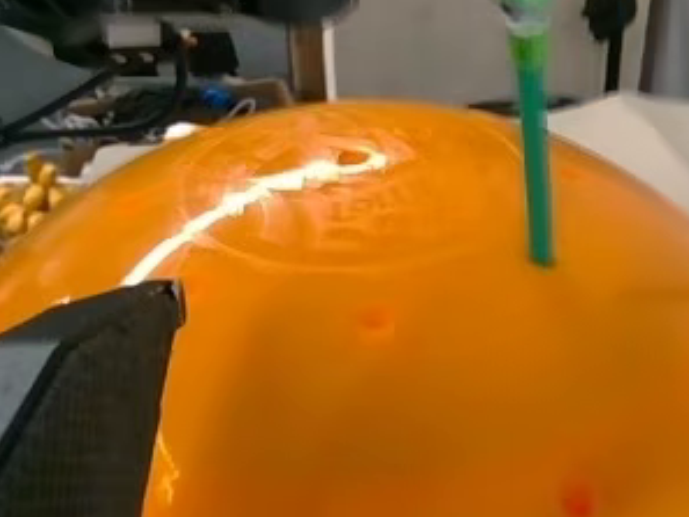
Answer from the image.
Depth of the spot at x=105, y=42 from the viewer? 32.3 centimeters
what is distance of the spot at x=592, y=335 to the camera 12.9 centimeters
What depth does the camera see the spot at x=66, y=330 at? 8.4 centimeters
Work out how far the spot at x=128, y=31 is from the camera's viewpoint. 32.0 centimeters
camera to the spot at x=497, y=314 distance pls 12.9 centimeters
